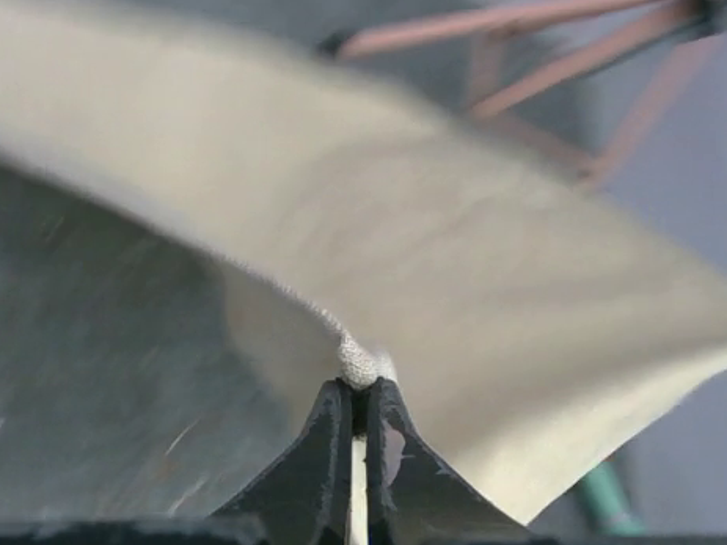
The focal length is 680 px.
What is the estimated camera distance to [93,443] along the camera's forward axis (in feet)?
1.41

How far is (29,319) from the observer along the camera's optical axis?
1.398 feet

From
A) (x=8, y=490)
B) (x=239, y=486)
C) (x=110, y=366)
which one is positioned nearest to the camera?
(x=8, y=490)

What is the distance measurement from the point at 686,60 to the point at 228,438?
0.49 m

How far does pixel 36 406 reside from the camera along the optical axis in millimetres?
415

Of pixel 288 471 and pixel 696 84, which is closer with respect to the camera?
pixel 288 471

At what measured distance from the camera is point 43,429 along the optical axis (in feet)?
1.36

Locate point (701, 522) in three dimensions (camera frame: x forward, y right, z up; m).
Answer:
(0.798, 0.410, -0.303)

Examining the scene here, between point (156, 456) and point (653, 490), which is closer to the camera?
point (156, 456)

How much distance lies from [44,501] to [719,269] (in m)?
0.79

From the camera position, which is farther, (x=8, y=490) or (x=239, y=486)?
(x=239, y=486)

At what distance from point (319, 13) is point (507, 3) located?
0.35 metres

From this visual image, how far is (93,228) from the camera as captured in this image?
46.8 centimetres

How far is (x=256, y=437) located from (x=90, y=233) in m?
0.19

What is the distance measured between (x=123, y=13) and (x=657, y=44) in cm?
44.0

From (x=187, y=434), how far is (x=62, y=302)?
12.3 cm

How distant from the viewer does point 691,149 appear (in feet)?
2.96

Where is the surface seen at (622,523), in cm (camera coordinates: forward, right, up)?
(72.5, 28.5, -27.7)

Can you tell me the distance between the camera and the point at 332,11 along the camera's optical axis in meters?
0.69

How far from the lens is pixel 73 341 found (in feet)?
1.44

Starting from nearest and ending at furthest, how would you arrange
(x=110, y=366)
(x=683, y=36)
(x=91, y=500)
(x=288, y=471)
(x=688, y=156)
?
(x=288, y=471)
(x=91, y=500)
(x=110, y=366)
(x=683, y=36)
(x=688, y=156)

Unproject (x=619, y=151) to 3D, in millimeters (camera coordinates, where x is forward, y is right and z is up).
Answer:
(641, 240, 113)

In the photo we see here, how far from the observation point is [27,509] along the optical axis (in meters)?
0.40
